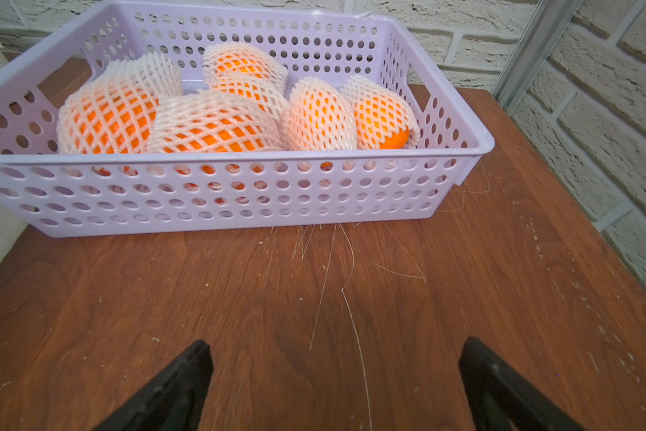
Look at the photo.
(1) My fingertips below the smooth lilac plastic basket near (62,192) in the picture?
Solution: yes
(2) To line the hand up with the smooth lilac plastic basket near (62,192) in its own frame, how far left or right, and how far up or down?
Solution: left by 17.1 cm, up by 2.7 cm
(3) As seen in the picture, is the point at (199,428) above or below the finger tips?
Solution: below
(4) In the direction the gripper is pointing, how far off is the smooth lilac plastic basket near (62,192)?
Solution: 8.0 cm
